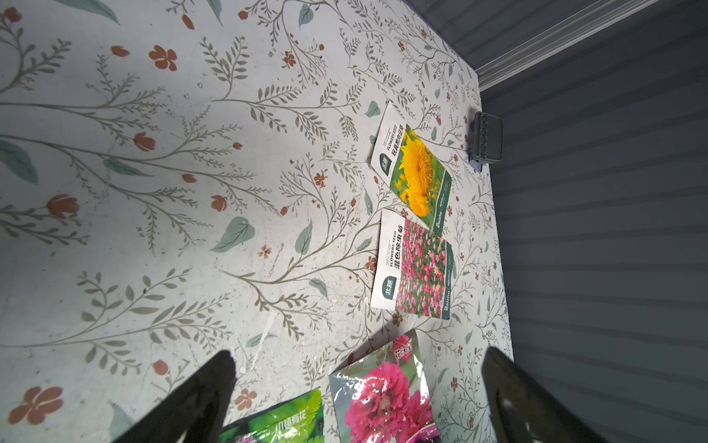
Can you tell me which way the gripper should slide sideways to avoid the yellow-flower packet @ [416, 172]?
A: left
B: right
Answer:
A
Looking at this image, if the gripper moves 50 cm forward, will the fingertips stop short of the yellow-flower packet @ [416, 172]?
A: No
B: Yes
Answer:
A
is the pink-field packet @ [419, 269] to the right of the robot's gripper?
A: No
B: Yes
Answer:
B
